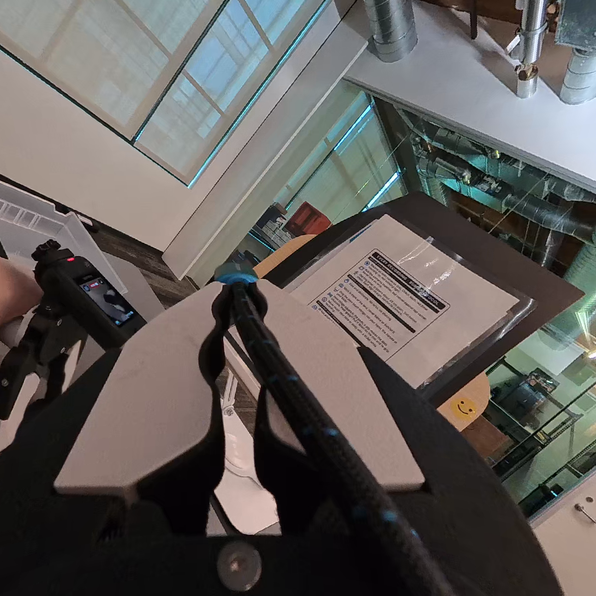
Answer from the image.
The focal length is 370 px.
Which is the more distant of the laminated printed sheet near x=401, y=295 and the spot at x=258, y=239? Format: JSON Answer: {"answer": "spot at x=258, y=239"}
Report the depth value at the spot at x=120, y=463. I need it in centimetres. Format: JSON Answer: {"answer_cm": 6.3}
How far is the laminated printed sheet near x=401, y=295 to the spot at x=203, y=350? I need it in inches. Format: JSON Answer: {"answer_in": 17.4}
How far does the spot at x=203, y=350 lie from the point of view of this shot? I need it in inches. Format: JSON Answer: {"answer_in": 3.6}
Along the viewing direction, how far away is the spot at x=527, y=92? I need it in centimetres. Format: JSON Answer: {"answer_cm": 275.2}
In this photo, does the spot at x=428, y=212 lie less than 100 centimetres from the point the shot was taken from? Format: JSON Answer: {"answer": true}
